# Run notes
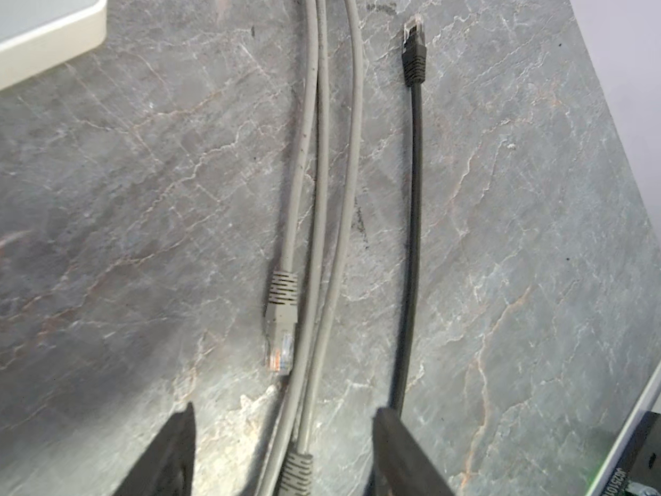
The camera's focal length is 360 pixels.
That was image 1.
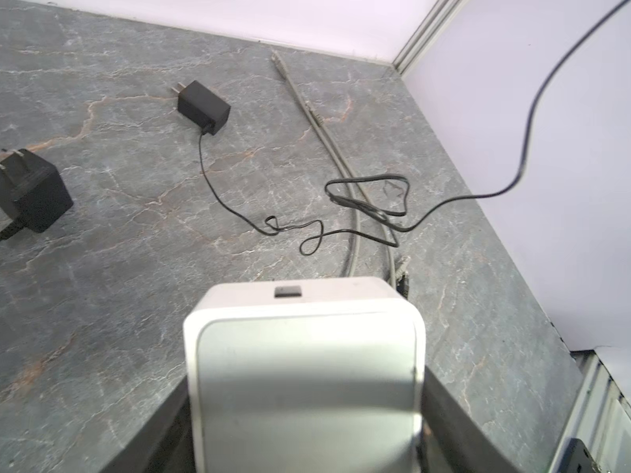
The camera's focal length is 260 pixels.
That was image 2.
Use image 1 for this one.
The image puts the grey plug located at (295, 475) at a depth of 16.3cm.
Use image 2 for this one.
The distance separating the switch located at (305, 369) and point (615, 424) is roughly 70.6cm.
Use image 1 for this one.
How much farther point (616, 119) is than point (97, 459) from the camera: 29.2cm.
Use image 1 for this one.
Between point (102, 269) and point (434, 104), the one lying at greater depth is point (434, 104).
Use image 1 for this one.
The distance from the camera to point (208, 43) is 17.0cm.
